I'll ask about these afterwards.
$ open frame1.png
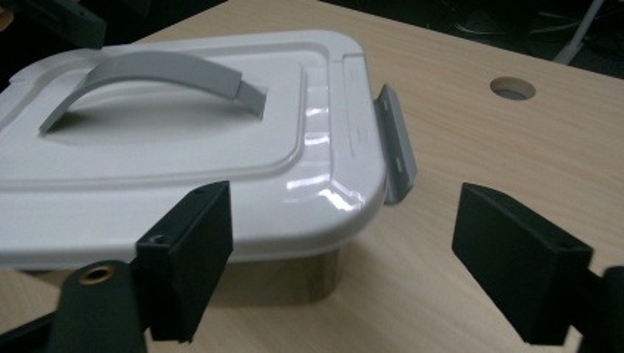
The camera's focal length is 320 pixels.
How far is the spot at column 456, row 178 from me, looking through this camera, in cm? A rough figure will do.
29

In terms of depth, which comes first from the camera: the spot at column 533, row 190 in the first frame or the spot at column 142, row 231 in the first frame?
spot at column 142, row 231 in the first frame

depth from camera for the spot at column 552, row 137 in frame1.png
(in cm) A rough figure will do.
32

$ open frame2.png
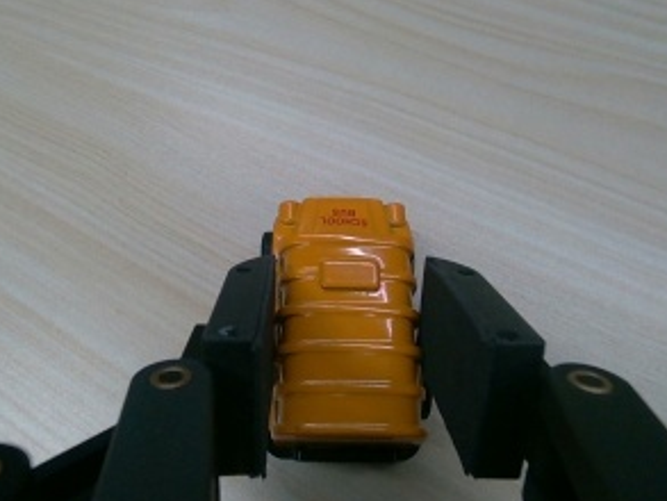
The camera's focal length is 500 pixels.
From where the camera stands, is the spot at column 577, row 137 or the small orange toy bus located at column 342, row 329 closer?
small orange toy bus located at column 342, row 329

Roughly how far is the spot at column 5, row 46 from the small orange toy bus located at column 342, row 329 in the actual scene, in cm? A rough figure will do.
18

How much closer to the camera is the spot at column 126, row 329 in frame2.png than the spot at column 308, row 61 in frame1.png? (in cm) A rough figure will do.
7

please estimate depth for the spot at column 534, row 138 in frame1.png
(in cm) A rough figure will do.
32

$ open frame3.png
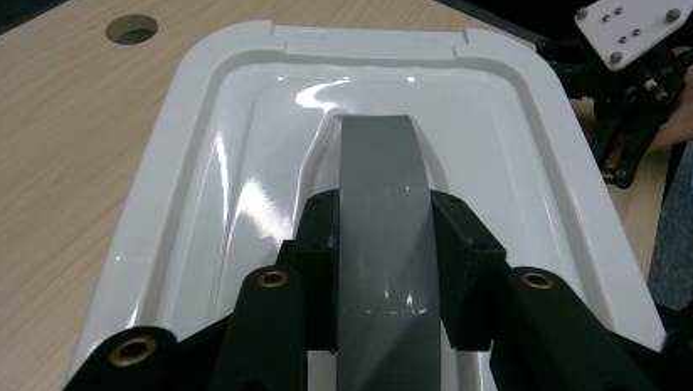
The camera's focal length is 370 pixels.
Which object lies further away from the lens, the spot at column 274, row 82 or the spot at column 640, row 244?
spot at column 640, row 244

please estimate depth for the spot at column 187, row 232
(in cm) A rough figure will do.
12

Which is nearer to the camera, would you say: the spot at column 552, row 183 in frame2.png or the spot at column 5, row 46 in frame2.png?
spot at column 552, row 183 in frame2.png

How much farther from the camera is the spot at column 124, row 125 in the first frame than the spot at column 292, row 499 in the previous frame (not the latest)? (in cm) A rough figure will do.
6

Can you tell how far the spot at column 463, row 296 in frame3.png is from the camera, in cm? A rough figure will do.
7

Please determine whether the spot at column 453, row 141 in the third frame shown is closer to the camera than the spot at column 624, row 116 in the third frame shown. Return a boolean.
True

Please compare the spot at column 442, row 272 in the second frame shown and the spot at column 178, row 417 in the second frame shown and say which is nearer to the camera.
spot at column 178, row 417 in the second frame shown

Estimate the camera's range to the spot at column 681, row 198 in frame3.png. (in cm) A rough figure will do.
112

